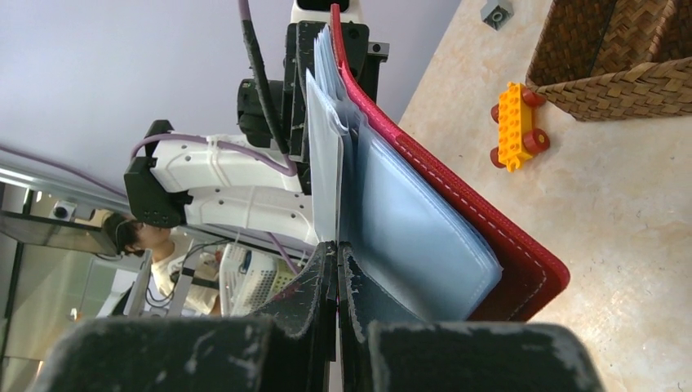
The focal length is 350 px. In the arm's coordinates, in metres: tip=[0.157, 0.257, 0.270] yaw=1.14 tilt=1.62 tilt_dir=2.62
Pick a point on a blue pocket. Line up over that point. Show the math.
Blue pocket: pixel (407, 237)
Where the gripper would land: (678, 363)
Offset right in the picture ≈ 0.040 m (measured parallel to the ground, though from here the point appears left of the landing spot)
Offset up in the picture ≈ -0.022 m (measured parallel to the ground, though from here the point appears above the landing spot)
Picture right, in the arm's axes = (cos(yaw), sin(yaw)) = (cos(1.14), sin(1.14)) = (0.418, 0.909)
Picture up, in the arm's axes = (-sin(yaw), cos(yaw)) = (-0.909, 0.418)
Move = offset right × picture right + offset up × picture up = 0.040 × (0.418, 0.909) + (-0.022) × (-0.909, 0.418) = (0.037, 0.027) m
New position = tip + move = (0.157, 0.257) + (0.037, 0.027) = (0.194, 0.284) m
Length of the move = √(0.037² + 0.027²) = 0.046 m
Lined up before moving (within 0.02 m)? 0.046 ≥ 0.02, so no
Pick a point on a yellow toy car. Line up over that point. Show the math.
Yellow toy car: pixel (515, 125)
Where the gripper would land: (678, 363)
Offset right in the picture ≈ 0.008 m (measured parallel to the ground, though from here the point appears left of the landing spot)
Offset up in the picture ≈ 0.253 m
Picture right, in the arm's axes = (cos(yaw), sin(yaw)) = (cos(1.14), sin(1.14)) = (0.418, 0.909)
Picture up, in the arm's axes = (-sin(yaw), cos(yaw)) = (-0.909, 0.418)
Move = offset right × picture right + offset up × picture up = 0.008 × (0.418, 0.909) + 0.253 × (-0.909, 0.418) = (-0.227, 0.113) m
New position = tip + move = (0.157, 0.257) + (-0.227, 0.113) = (-0.070, 0.370) m
Length of the move = √((-0.227)² + 0.113²) = 0.254 m
Lined up before moving (within 0.02 m)? 0.254 ≥ 0.02, so no
